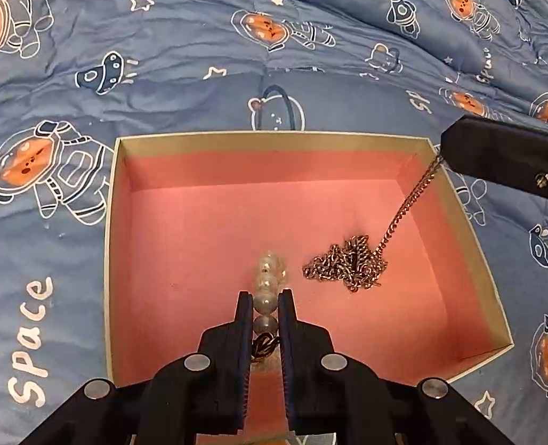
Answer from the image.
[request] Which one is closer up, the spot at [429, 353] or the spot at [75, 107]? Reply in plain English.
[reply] The spot at [429, 353] is nearer.
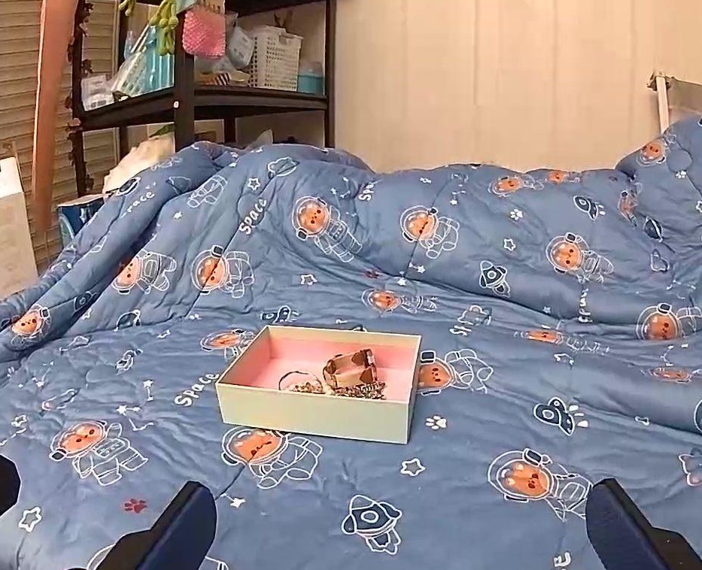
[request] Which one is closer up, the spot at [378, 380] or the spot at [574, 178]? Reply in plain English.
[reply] The spot at [378, 380] is nearer.
